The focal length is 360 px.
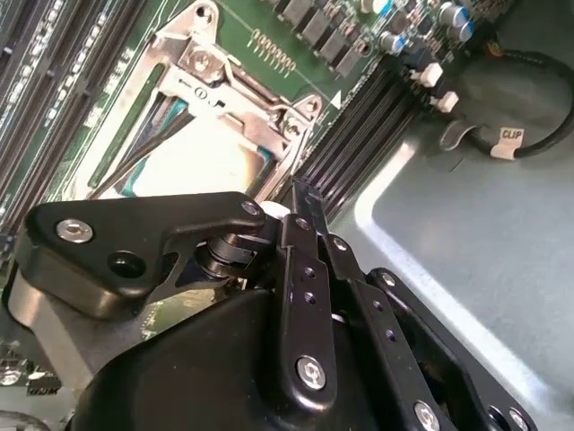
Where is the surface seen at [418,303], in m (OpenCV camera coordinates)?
(0.041, 0.028, 0.111)

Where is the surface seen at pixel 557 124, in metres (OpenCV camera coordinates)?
(0.110, -0.037, 0.142)

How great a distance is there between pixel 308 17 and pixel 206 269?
0.309 ft

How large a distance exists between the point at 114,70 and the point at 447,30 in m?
0.142

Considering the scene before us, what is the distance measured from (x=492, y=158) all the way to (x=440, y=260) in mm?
52

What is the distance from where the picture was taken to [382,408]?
67mm

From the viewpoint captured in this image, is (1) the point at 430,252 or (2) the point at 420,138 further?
(2) the point at 420,138

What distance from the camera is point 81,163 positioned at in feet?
0.409

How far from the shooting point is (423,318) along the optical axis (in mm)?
103

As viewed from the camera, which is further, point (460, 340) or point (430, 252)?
point (430, 252)

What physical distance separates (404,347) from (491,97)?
13.9 cm

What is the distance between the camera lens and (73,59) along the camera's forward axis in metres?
0.107

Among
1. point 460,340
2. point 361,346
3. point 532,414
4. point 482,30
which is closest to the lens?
point 361,346

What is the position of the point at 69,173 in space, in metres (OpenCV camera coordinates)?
(-0.077, -0.015, 0.125)

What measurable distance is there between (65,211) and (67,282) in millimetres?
16

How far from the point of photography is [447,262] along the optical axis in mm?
161

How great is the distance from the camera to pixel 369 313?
86 millimetres

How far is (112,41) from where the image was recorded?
108mm

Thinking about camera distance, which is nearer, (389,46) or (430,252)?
(389,46)

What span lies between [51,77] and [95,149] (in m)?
0.026

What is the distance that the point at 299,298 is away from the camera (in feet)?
0.267

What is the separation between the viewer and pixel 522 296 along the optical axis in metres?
0.137

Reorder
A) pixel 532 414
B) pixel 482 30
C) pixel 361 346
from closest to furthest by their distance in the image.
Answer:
pixel 361 346 < pixel 532 414 < pixel 482 30
